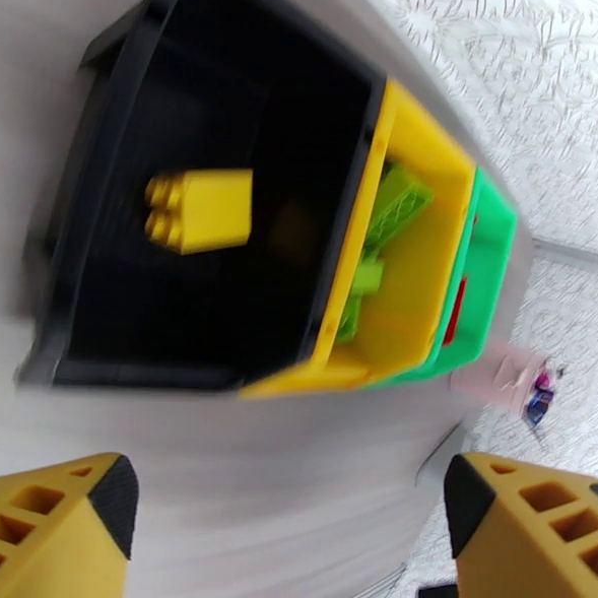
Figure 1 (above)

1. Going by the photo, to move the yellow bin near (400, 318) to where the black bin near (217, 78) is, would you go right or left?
Left.
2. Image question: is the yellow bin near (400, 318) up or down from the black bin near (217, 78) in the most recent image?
Down.
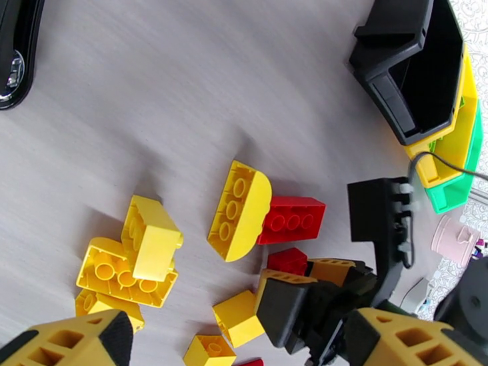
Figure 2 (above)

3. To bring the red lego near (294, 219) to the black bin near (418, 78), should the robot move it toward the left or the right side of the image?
Right.
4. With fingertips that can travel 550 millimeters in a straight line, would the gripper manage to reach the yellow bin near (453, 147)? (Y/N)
Y.
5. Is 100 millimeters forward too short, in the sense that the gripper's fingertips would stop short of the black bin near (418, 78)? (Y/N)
Y.
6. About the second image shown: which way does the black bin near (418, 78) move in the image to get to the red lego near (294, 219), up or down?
Down.
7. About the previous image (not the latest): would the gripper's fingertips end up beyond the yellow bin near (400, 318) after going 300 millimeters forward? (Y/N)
Y.
